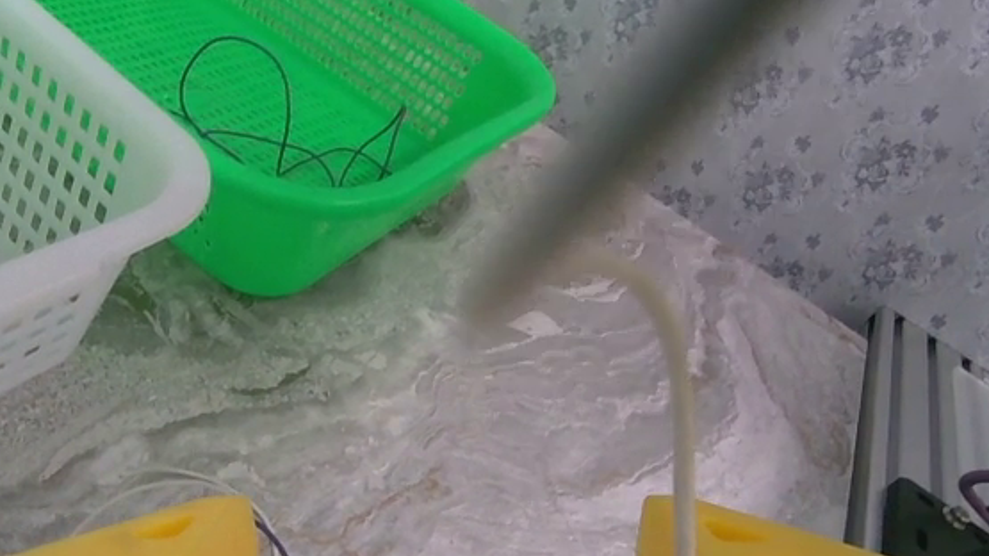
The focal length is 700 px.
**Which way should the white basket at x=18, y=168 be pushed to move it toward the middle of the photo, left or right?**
right

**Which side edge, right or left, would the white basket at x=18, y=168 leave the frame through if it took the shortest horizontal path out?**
left

